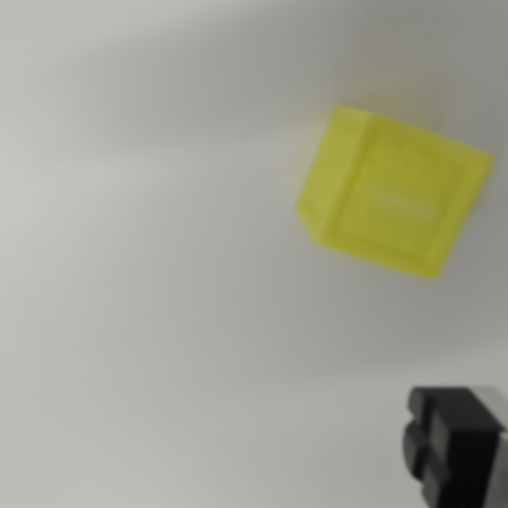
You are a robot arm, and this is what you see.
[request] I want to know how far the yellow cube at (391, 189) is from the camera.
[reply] The yellow cube at (391, 189) sits about 20.9 centimetres away.
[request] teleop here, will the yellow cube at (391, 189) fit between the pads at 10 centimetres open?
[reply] yes
